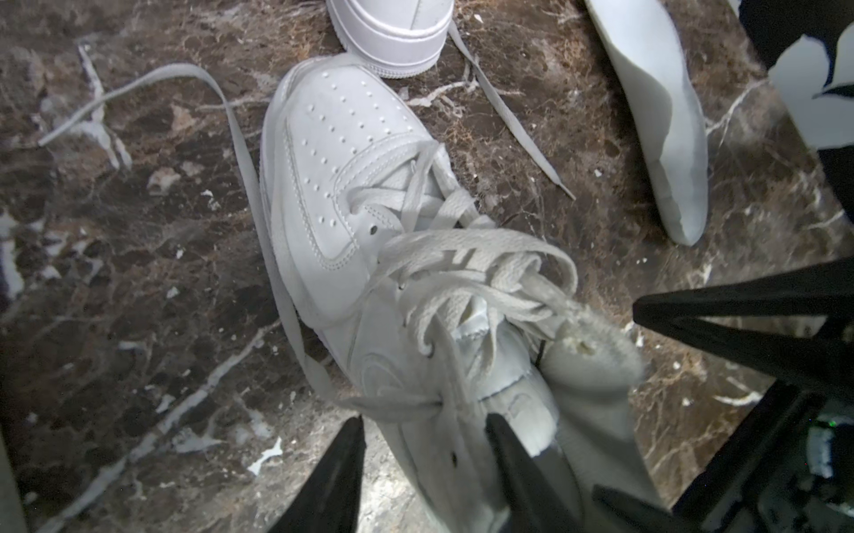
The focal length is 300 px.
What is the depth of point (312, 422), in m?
0.165
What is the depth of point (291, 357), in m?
0.168
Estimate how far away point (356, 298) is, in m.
0.119
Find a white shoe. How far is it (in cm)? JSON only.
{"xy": [396, 32], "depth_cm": 17.5}
